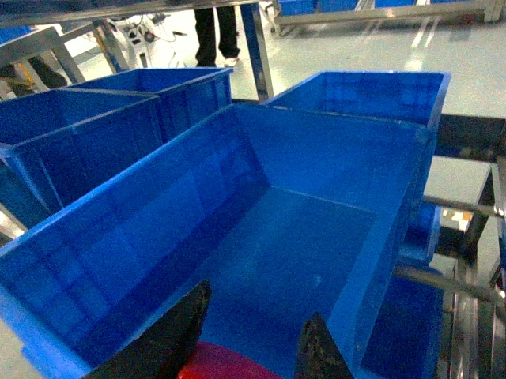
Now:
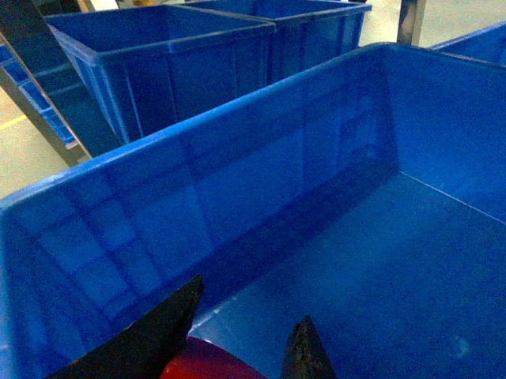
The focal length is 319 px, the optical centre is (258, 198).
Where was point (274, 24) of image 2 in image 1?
[158, 96]
